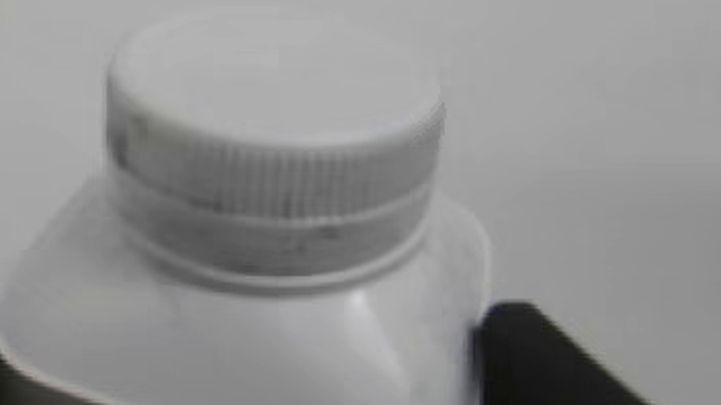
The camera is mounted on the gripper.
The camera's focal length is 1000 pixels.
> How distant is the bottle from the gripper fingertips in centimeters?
2.8
